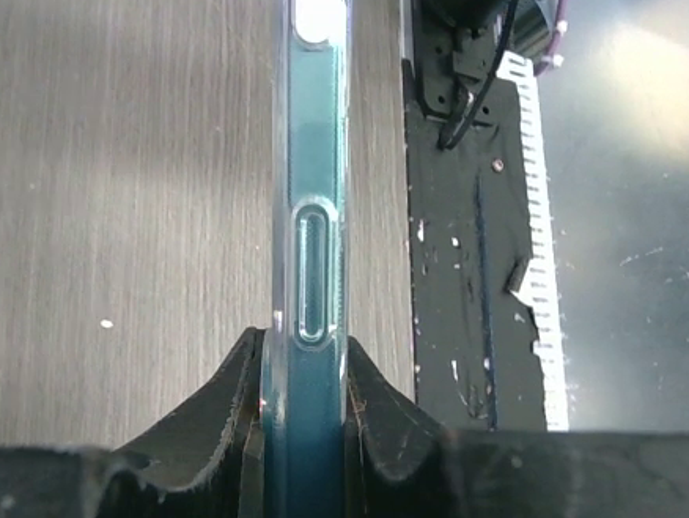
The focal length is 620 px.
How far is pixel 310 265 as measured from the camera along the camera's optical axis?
0.084 m

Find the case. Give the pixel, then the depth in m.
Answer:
[310, 125], 0.082 m

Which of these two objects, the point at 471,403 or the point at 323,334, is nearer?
the point at 323,334

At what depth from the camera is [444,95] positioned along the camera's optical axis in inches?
17.76

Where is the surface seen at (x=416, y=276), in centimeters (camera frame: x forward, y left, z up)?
(41.4, -4.7, -1.2)

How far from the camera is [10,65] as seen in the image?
0.323 meters

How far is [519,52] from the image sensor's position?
511mm

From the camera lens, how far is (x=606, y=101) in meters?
0.545

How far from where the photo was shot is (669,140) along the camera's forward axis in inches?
22.56

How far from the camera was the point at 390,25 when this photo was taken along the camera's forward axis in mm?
454

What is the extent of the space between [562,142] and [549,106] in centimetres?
3.1

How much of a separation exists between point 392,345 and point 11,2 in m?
0.297

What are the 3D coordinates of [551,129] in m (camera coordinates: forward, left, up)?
(0.504, -0.165, 0.103)

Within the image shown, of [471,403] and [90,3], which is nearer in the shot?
[90,3]

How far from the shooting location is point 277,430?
0.086 metres

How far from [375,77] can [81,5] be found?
0.639 feet

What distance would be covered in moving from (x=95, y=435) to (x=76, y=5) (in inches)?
9.46

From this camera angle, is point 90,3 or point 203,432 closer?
point 203,432
